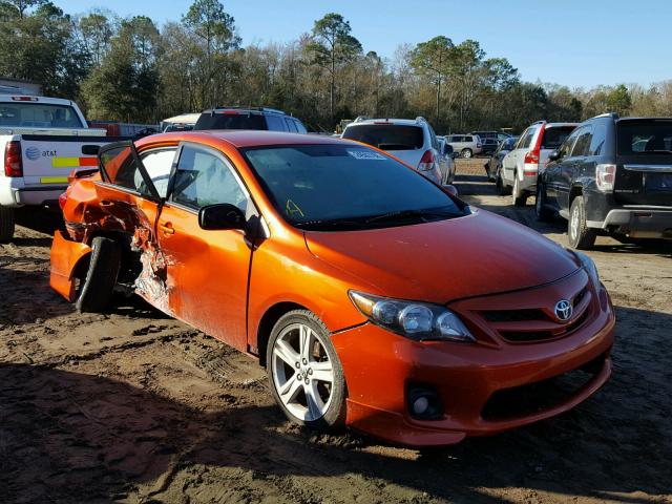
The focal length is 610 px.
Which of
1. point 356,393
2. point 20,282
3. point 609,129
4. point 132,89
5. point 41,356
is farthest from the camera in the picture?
point 132,89

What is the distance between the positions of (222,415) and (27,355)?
1.83 meters

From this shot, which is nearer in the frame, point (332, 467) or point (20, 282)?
point (332, 467)

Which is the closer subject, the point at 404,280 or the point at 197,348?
the point at 404,280

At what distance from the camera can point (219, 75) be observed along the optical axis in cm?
5975

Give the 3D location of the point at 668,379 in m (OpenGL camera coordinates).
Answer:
(2.16, -0.83, -3.94)

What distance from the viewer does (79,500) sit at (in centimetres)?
266

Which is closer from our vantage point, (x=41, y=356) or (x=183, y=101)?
(x=41, y=356)

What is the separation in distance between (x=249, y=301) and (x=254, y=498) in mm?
1176

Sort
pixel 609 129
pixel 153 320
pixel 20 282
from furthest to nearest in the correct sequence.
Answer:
1. pixel 609 129
2. pixel 20 282
3. pixel 153 320

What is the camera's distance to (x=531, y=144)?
506 inches

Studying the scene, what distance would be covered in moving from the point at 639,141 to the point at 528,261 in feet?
17.1

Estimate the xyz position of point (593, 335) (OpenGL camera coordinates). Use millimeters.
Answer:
(1356, -439, -3193)

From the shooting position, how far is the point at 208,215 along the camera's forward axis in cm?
360

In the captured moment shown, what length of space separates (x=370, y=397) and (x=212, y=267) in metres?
1.49

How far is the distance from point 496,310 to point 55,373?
2.95 metres

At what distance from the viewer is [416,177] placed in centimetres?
460

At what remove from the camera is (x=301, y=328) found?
321cm

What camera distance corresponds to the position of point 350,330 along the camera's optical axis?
2.91 meters

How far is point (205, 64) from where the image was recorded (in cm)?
5928

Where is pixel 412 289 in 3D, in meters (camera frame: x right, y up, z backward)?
(0.37, -0.18, -2.91)

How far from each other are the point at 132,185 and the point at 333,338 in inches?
107

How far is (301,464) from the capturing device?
9.71 ft
